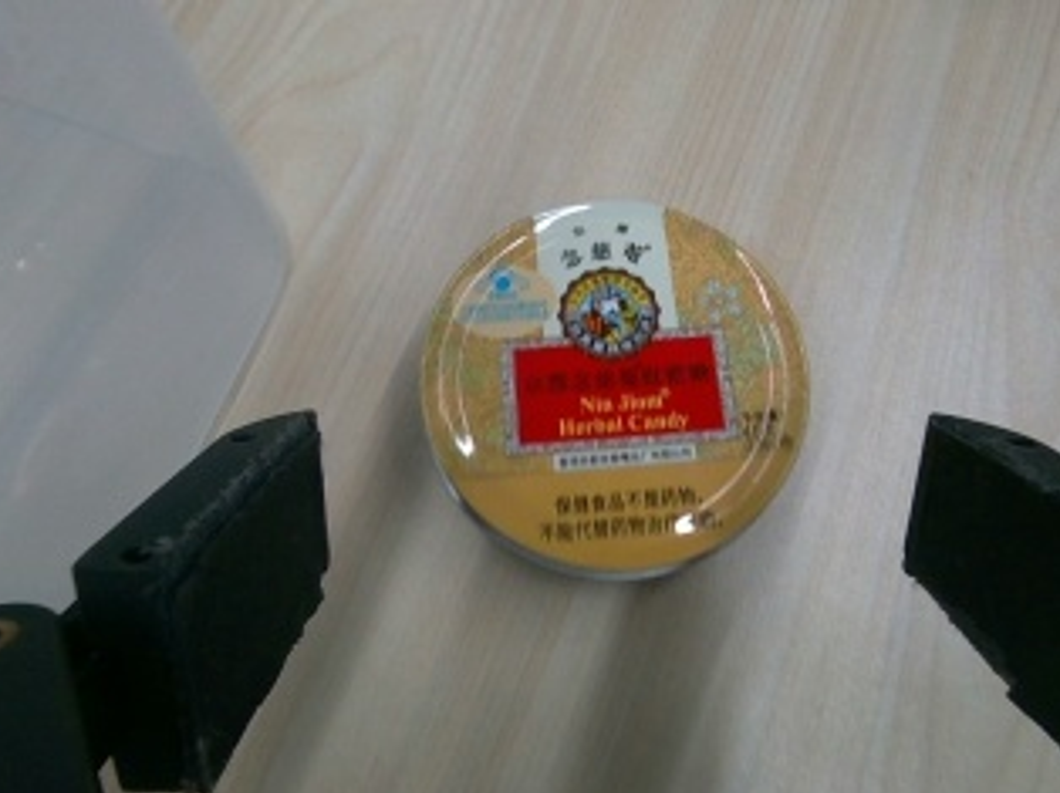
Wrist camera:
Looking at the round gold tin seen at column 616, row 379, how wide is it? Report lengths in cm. About 6.8 cm.
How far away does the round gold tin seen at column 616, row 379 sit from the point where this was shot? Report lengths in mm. It's about 132 mm away.
